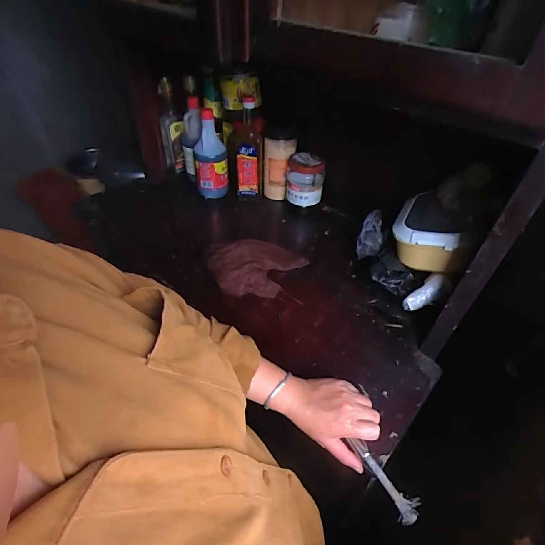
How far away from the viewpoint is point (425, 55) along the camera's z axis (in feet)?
1.162

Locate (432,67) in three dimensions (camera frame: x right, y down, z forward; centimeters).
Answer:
(17.1, -21.9, 35.5)

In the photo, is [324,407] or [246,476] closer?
[246,476]

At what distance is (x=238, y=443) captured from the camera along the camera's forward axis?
0.276m

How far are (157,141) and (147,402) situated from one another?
3.129 ft

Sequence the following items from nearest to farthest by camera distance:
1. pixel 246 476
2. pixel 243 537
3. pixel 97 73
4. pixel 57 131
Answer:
pixel 243 537 < pixel 246 476 < pixel 97 73 < pixel 57 131

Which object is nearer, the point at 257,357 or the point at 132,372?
the point at 132,372

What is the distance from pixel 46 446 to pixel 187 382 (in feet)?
0.366

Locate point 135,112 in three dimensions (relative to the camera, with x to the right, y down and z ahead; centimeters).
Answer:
(-41.6, -48.7, 100.8)

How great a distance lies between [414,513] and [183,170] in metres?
0.987

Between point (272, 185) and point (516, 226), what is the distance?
63.8 centimetres

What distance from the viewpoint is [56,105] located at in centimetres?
138.0

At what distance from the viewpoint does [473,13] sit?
0.481 metres

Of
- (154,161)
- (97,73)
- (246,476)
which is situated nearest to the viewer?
(246,476)

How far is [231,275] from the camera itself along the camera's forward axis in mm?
642

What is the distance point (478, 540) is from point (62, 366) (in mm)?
639

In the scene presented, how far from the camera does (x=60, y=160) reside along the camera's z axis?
1.579m

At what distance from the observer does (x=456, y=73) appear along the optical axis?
1.105 ft

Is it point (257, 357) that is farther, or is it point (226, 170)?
point (226, 170)

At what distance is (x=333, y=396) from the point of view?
1.471 ft

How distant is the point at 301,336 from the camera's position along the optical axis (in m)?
0.586

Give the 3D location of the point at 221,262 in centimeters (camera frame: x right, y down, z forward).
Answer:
(-10.1, -1.9, 65.7)

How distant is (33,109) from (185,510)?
5.685 ft
